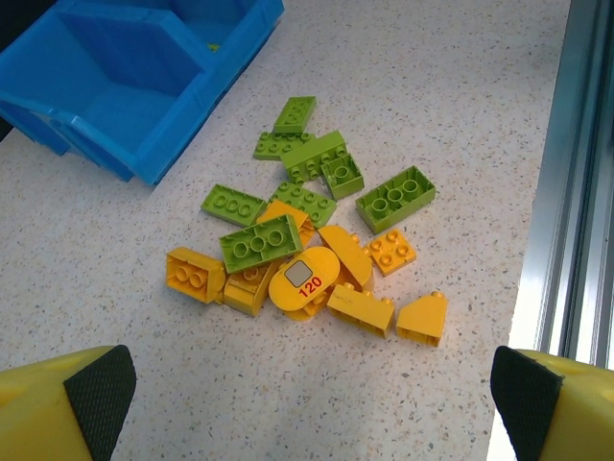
On a mirror-reversed display of this view, which side of the long green brick @ x=237, y=206 would the lime-green lego @ x=401, y=196 show up on, right or left?
left
From the viewpoint of someone standing in front of the camera but facing toward the lens, on which side, right or left, does the long green brick @ x=237, y=206 sit relative to the lime-green lego @ x=401, y=196?
right
